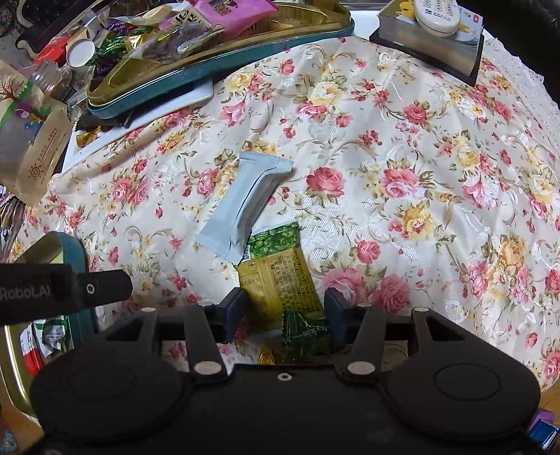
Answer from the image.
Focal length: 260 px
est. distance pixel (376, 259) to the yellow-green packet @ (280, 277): 6.4 cm
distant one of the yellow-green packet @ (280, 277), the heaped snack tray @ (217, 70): the heaped snack tray
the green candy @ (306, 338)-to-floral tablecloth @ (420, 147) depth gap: 3.3 cm
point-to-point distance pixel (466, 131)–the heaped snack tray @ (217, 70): 23.3 cm
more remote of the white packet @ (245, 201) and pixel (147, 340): the white packet @ (245, 201)
